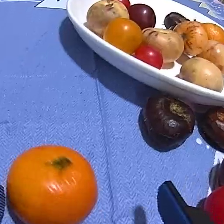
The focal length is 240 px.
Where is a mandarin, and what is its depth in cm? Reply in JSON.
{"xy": [51, 188], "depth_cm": 10.1}
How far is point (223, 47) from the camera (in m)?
0.23
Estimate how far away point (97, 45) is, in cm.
19.0
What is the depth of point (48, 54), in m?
0.23
